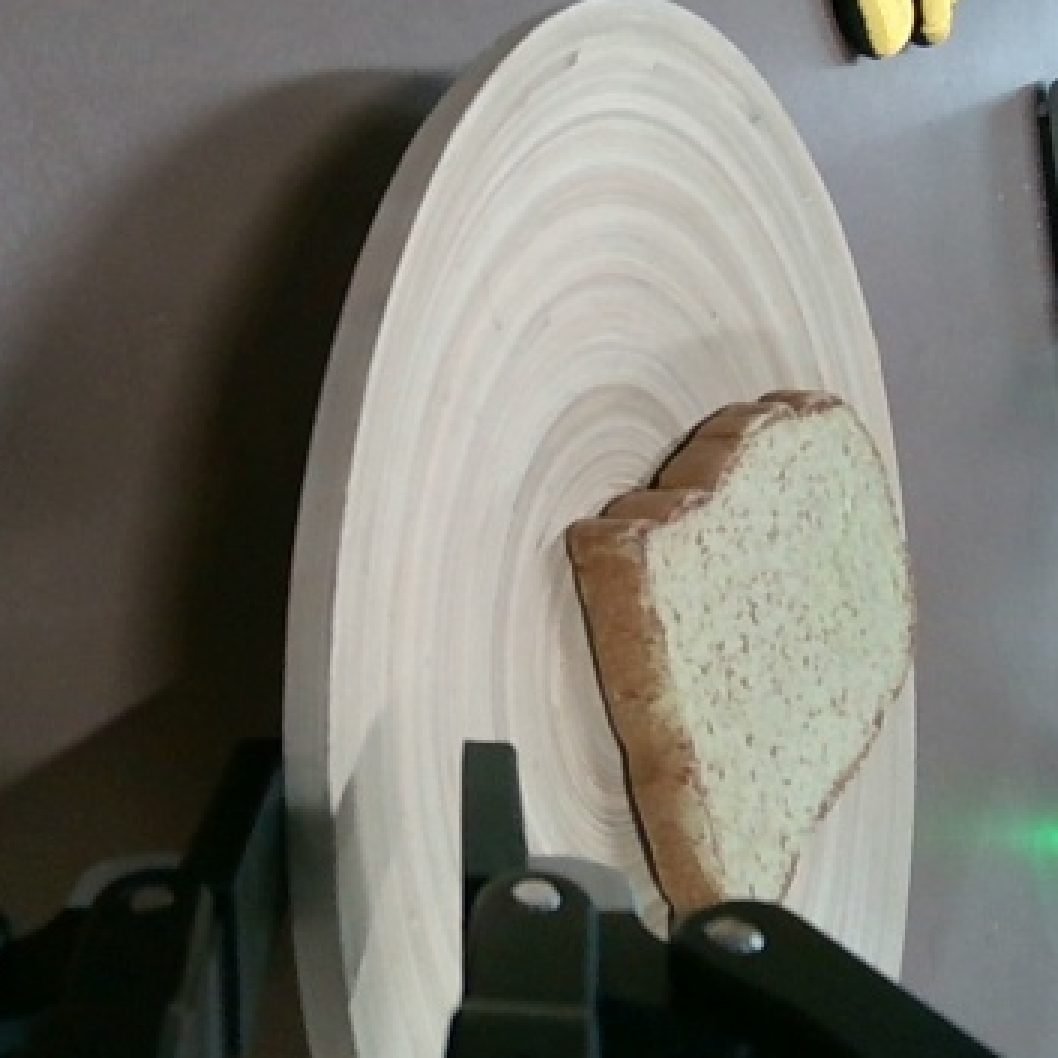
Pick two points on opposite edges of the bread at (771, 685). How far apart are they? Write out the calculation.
Physical size: about 11.5 cm
Edges: (707, 421), (808, 838)
Apparent size = sqrt((808 - 707)^2 + (838 - 421)^2) = 429 px
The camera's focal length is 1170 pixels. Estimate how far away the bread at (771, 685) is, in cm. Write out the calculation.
Depth = focal length * physical size / apparent size = 1170 * 11.5 / 429 = 31.4 cm
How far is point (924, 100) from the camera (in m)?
0.667
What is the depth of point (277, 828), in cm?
15.0
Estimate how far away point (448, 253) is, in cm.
19.4
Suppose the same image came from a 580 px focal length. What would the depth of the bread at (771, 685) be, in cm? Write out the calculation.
Depth = focal length * physical size / apparent size = 580 * 11.5 / 429 = 15.5 cm
